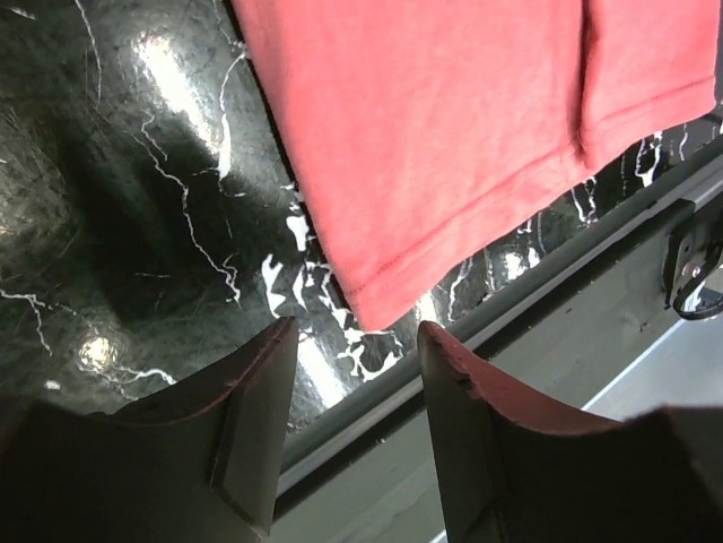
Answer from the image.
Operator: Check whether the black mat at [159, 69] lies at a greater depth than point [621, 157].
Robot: No.
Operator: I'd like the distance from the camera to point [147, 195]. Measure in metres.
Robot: 0.131 metres.
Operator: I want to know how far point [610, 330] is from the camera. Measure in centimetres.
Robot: 32.4 centimetres.
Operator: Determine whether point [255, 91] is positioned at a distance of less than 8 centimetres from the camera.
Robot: No.
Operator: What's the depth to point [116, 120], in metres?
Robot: 0.120 metres.
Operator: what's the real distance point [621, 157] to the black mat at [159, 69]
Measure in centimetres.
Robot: 24.5 centimetres.
